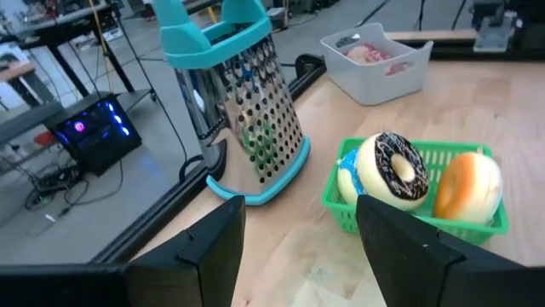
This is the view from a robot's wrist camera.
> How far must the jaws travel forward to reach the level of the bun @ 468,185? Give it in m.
0.113 metres
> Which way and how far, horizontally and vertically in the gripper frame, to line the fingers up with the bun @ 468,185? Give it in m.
right by 0.154 metres, down by 0.047 metres
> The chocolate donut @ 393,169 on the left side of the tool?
no
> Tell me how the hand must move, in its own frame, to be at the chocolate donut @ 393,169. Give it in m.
right by 0.104 metres, down by 0.046 metres, forward by 0.148 metres
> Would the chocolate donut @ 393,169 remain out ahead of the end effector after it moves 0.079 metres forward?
yes
